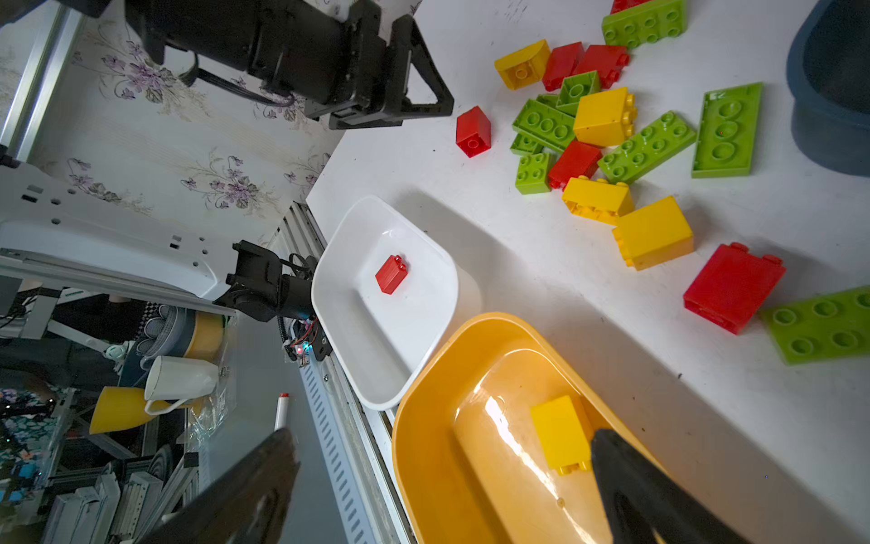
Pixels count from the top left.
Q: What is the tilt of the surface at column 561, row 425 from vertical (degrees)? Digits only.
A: 88
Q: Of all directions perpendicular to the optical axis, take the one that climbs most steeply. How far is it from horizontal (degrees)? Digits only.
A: 44
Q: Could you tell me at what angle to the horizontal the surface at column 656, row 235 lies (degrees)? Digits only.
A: 3
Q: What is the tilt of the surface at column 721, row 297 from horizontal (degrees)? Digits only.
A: 2
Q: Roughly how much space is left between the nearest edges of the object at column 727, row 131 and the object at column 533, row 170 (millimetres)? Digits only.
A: 109
